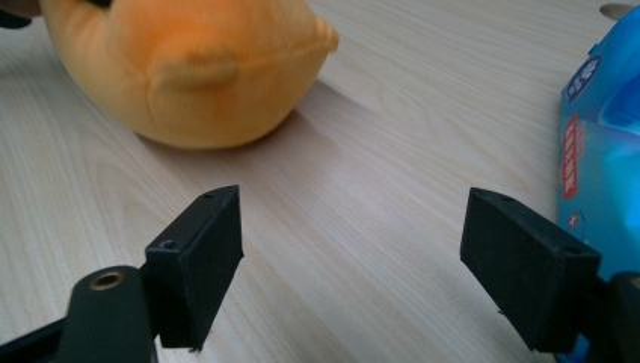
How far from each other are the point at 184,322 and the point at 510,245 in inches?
2.96

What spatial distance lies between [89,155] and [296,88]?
0.457 ft

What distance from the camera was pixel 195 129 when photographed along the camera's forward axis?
0.545 ft

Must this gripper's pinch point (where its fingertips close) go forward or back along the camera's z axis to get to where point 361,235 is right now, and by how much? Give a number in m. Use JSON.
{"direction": "forward", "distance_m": 0.052}

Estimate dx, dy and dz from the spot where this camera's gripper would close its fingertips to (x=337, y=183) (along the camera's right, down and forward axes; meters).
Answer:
(0.001, -0.005, 0.074)

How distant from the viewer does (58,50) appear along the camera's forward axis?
170mm

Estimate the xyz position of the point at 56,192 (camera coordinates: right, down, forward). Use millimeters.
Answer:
(-151, 7, 187)

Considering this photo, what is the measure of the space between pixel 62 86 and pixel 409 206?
0.907ft

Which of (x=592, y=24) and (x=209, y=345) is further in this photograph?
(x=592, y=24)

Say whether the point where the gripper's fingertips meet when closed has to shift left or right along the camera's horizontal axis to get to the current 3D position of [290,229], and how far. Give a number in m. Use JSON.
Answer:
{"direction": "left", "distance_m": 0.024}

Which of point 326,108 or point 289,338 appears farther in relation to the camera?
point 326,108

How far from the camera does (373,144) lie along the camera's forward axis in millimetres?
206

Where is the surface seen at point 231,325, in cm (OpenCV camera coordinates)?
(-3.7, 6.1, 13.8)

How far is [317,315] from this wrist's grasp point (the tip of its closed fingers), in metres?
0.059

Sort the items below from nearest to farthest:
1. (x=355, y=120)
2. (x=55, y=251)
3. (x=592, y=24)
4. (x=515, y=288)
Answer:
(x=515, y=288) < (x=55, y=251) < (x=355, y=120) < (x=592, y=24)

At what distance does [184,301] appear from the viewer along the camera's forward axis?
2.59 inches

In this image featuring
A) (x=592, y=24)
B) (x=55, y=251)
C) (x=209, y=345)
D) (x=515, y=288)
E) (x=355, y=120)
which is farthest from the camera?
(x=592, y=24)

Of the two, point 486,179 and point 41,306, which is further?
point 486,179

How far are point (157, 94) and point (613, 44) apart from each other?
9.23 inches

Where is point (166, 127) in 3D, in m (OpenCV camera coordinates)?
(-0.077, -0.027, 0.165)

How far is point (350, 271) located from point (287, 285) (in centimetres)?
3.0

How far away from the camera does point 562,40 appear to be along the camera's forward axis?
0.284 meters

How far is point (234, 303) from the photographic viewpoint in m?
0.144

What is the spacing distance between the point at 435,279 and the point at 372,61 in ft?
0.610

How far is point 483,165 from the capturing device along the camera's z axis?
0.631 ft

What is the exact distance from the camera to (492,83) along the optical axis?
0.245 metres

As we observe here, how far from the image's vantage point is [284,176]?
19.1 cm
